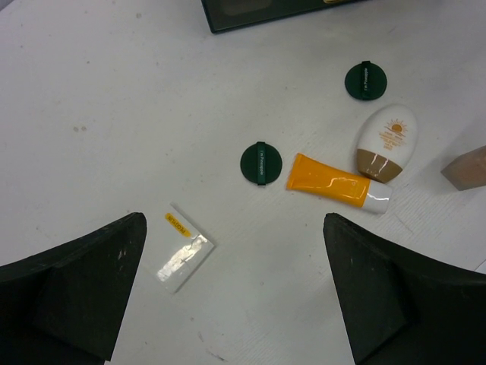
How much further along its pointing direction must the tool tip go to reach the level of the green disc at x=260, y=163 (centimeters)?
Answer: 16.7 centimeters
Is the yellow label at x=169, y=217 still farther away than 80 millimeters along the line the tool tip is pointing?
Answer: Yes
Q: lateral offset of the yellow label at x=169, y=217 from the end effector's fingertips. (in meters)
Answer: 0.085 meters left
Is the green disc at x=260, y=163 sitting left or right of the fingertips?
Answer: Right
